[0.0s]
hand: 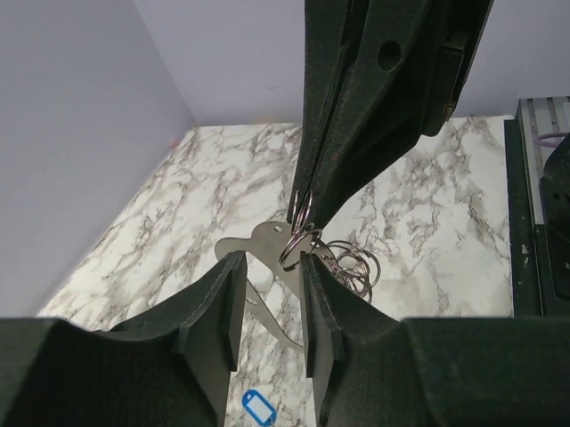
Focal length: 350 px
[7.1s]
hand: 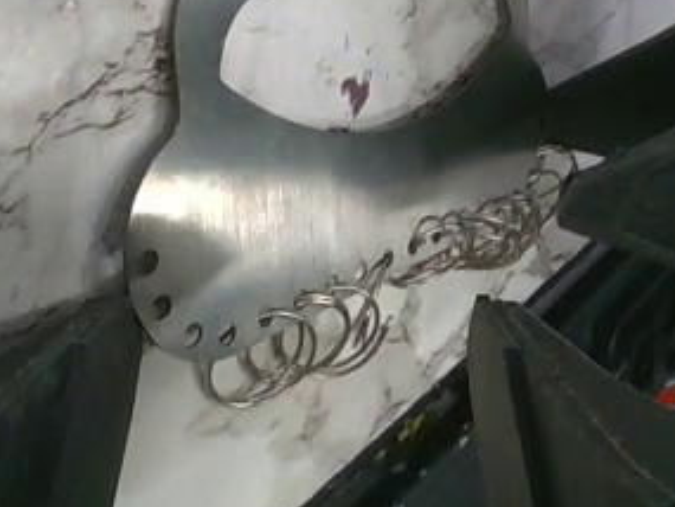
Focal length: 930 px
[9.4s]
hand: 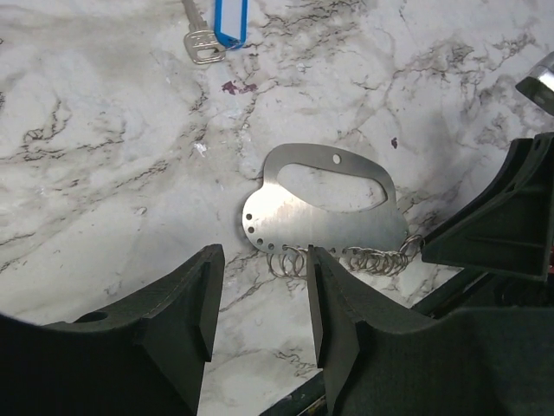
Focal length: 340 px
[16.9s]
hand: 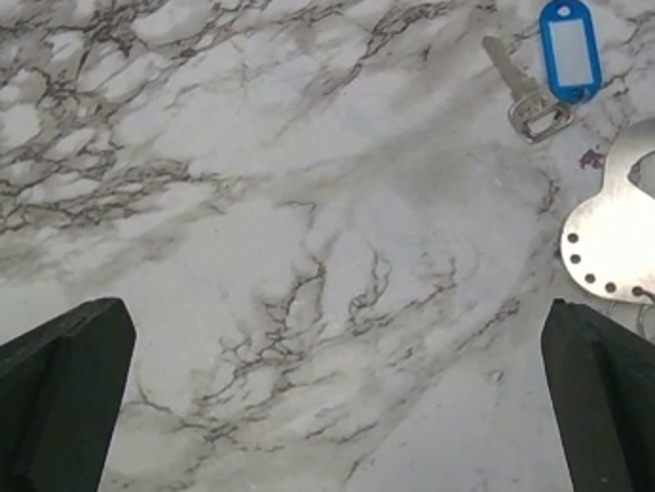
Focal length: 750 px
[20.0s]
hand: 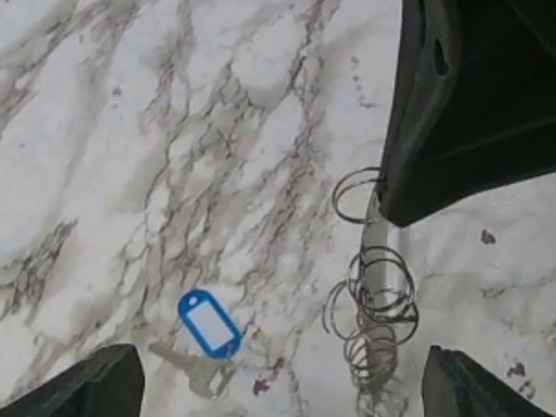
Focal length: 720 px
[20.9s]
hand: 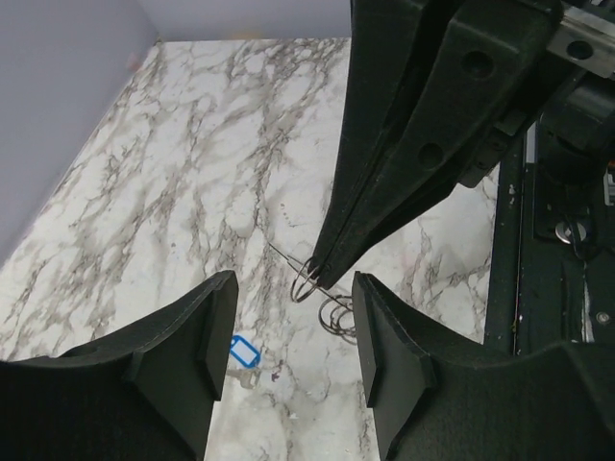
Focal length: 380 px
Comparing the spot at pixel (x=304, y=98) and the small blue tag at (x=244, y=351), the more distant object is the spot at pixel (x=304, y=98).
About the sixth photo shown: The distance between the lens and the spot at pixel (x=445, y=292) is four hundred twenty-three millimetres.
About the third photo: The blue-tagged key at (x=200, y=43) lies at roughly two hundred thirteen millimetres from the camera.
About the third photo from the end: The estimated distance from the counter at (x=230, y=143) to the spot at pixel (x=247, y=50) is forty-five millimetres.
